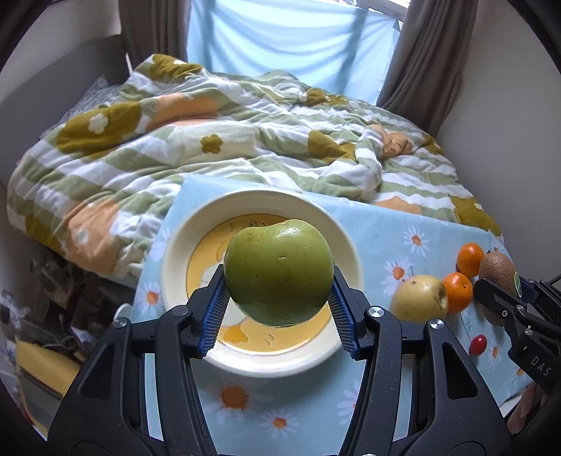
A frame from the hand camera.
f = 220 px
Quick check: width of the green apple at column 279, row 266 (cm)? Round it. roughly 5 cm
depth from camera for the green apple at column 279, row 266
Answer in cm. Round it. roughly 8 cm
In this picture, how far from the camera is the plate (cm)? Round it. roughly 17 cm
